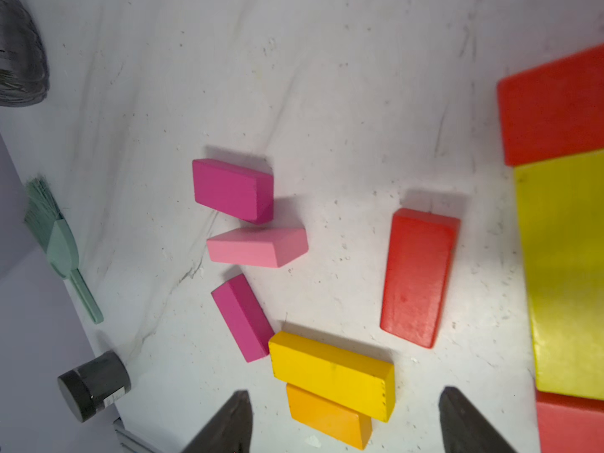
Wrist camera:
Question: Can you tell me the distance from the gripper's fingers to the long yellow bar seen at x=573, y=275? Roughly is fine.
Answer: About 9 cm.

